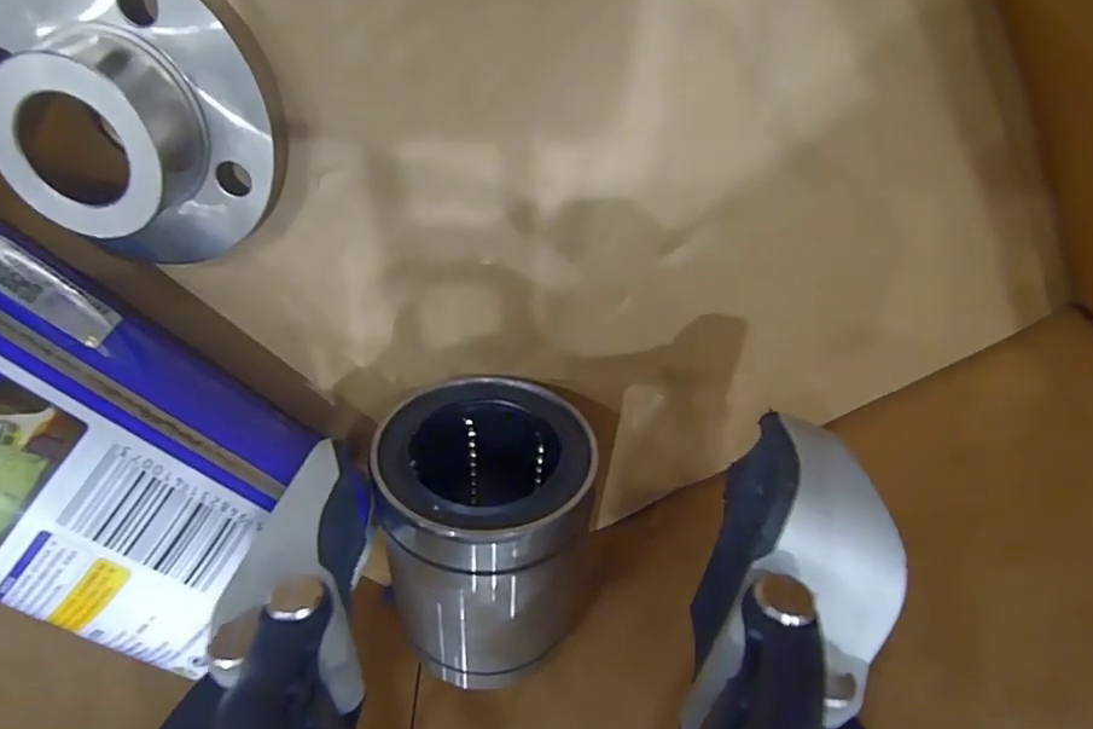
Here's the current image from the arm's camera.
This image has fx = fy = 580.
[request] Does nudging the steel cylinder @ (484,470) on its right side, as the camera sees it, move it closer or farther, relative to the flange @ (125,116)? Answer in JSON.
[reply] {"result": "closer"}
[request] In a copy of this image mirrored left-to-right, is the steel cylinder @ (484,470) to the right or left of the flange? Answer in JSON.
[reply] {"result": "left"}
[request] If the camera faces along -z, as in OpenGL, which would have the smaller z coordinate, the flange or the steel cylinder @ (484,470)? Answer in JSON.
[reply] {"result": "the steel cylinder"}
[request] If you convert top-origin pixel y to y-up coordinates using y' = height - y, which has the smaller y', the flange or the steel cylinder @ (484,470)? Answer in JSON.
[reply] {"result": "the steel cylinder"}
[request] If the flange and the steel cylinder @ (484,470) were towed in a line straight toward the camera, would the steel cylinder @ (484,470) be in front? Answer in JSON.
[reply] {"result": "no"}
